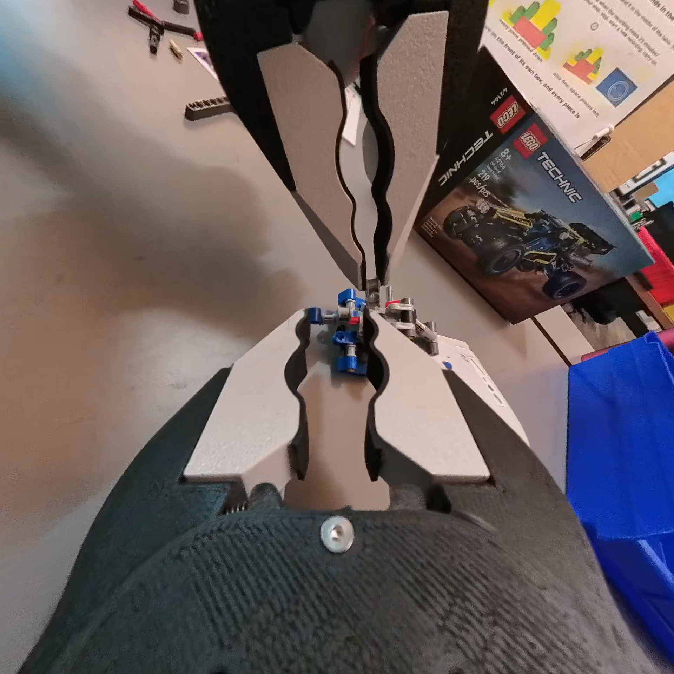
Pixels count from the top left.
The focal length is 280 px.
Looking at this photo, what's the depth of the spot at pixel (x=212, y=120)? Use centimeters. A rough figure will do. 23 centimeters
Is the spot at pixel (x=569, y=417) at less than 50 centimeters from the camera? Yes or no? Yes
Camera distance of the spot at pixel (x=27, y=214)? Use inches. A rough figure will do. 5 inches
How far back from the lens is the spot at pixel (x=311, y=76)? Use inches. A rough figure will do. 4 inches
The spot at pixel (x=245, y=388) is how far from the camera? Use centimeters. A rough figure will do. 9 centimeters
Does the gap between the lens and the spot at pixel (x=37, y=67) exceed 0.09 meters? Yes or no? Yes
